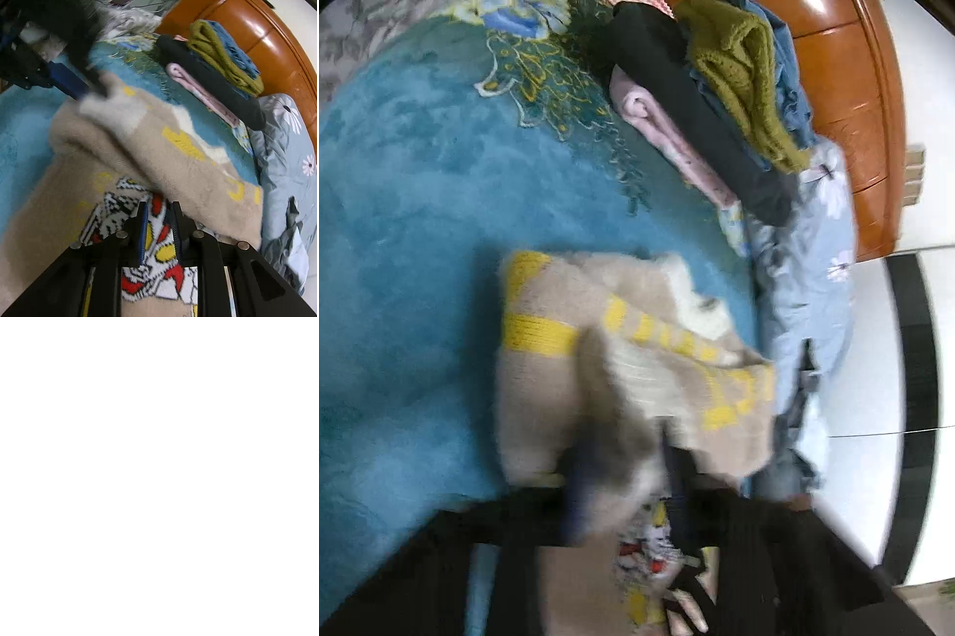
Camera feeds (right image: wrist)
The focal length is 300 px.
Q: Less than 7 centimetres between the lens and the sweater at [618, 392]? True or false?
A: false
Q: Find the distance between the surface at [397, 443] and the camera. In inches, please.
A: roughly 3.6 inches
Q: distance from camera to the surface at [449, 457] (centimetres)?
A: roughly 11.0 centimetres
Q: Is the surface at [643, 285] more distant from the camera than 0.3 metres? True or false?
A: false
